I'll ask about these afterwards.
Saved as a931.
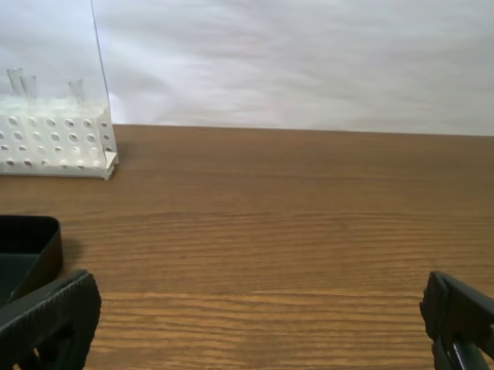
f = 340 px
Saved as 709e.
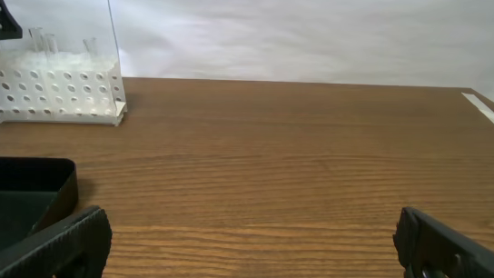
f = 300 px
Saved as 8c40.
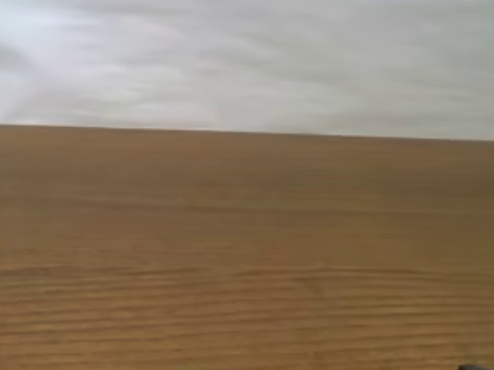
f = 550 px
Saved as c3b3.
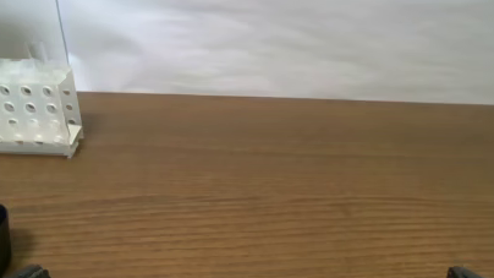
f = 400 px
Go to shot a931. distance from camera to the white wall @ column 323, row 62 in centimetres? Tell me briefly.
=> It's about 57.3 cm away.
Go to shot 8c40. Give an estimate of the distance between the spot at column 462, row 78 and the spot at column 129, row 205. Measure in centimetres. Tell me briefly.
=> The distance is about 41.9 cm.
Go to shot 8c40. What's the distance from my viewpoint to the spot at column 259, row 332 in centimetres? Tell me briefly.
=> 35.6 cm, roughly.
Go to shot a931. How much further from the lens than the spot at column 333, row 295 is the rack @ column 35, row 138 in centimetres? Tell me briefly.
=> by 11.6 cm
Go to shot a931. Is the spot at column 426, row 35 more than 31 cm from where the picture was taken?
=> yep
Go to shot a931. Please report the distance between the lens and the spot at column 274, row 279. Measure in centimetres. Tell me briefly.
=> It's roughly 32.1 cm from the lens.
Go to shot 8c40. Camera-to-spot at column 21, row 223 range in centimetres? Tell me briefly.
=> 42.7 cm.
